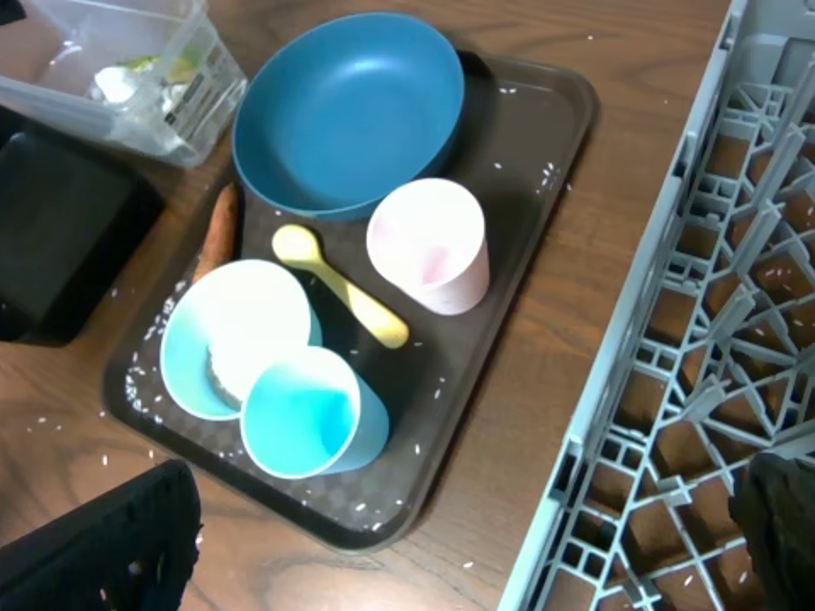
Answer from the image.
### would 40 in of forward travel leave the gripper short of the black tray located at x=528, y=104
no

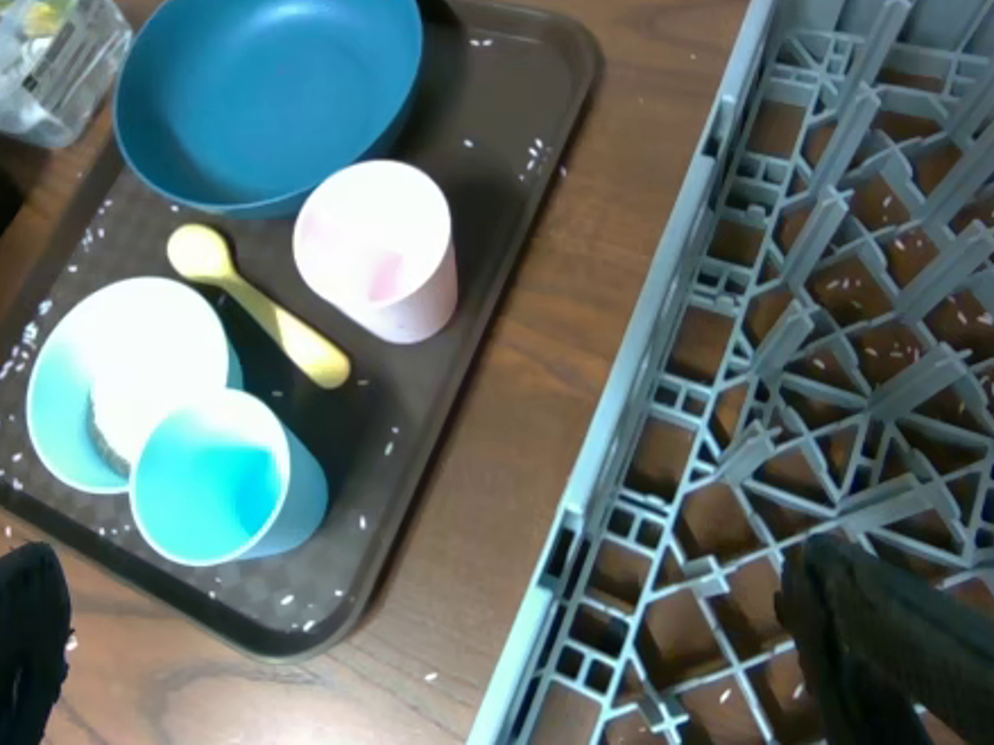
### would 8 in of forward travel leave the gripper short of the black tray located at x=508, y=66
yes

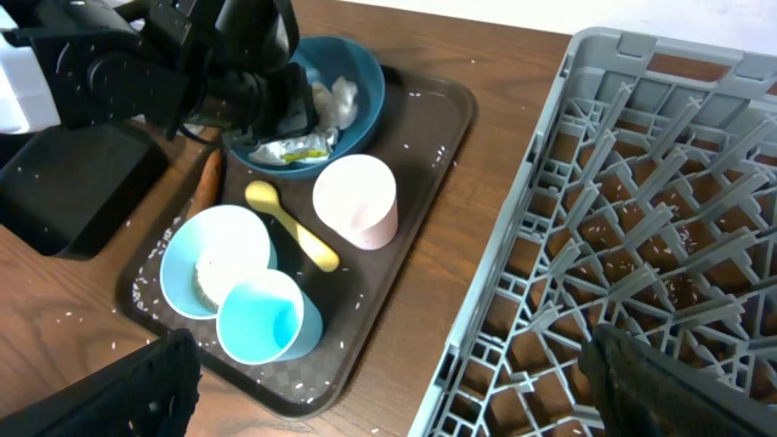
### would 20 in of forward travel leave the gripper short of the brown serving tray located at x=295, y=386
no

